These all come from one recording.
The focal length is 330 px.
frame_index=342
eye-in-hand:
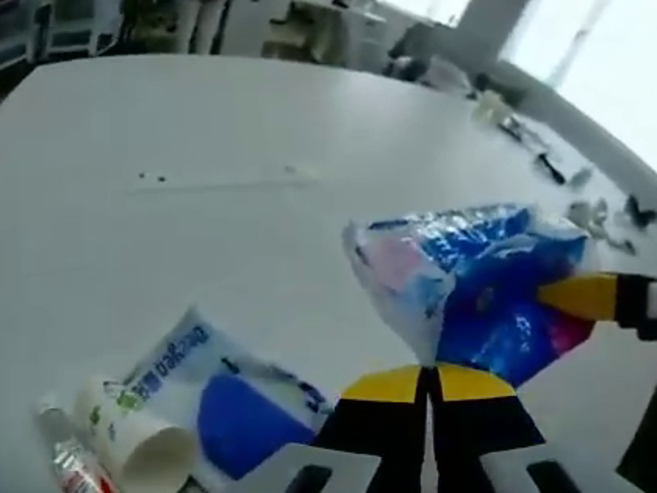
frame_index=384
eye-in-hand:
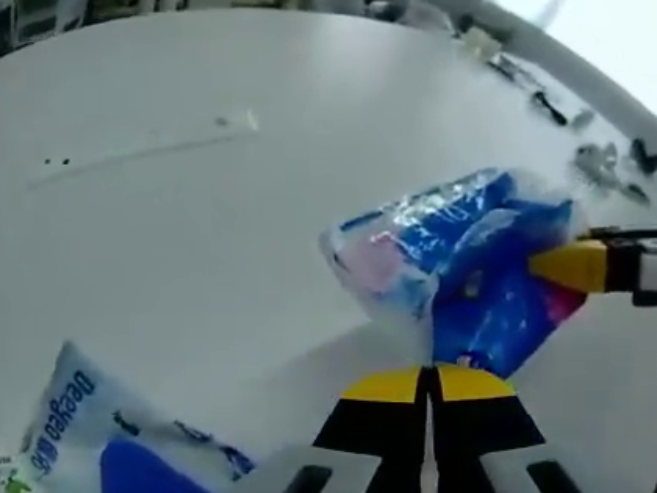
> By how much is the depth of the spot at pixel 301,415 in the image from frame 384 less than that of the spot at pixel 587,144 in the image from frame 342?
145.6 cm
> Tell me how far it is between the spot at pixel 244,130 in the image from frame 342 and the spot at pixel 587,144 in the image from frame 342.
Approximately 221.6 cm
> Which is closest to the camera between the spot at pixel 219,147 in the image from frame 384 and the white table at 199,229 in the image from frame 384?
The white table at 199,229 in the image from frame 384
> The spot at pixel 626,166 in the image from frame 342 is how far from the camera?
Approximately 143.1 cm
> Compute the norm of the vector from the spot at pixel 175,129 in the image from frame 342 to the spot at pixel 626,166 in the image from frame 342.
Approximately 235.1 cm
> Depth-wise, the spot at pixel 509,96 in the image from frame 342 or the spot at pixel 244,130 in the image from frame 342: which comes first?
The spot at pixel 244,130 in the image from frame 342
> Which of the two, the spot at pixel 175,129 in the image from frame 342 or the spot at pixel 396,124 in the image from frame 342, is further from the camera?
The spot at pixel 396,124 in the image from frame 342
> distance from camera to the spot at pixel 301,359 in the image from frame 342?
Approximately 29.9 cm
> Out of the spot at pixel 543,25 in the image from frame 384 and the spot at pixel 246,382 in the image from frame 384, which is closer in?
The spot at pixel 246,382 in the image from frame 384
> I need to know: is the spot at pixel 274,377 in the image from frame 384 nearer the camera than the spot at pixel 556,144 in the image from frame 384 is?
Yes
